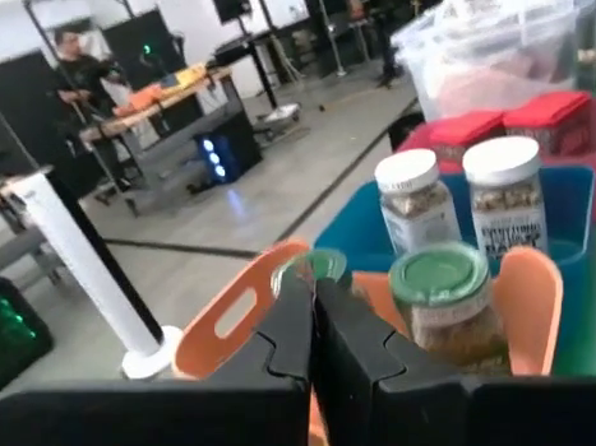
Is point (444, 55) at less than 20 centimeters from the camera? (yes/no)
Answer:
no
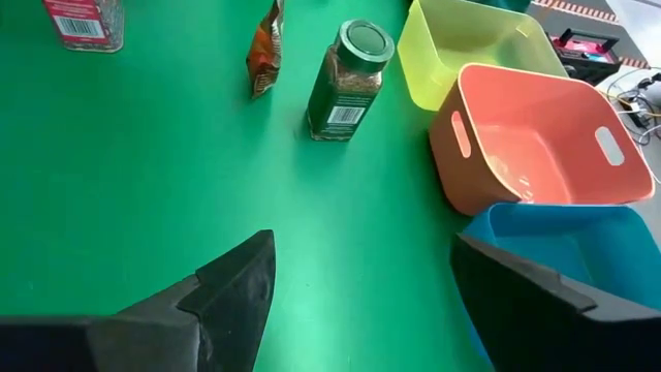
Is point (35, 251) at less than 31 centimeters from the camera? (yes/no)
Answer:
yes
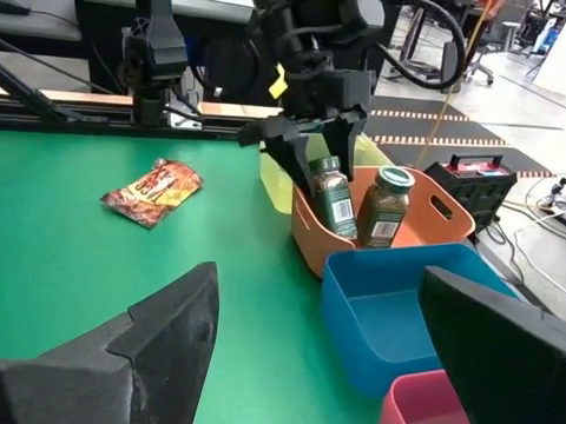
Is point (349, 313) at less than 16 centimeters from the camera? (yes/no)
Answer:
no
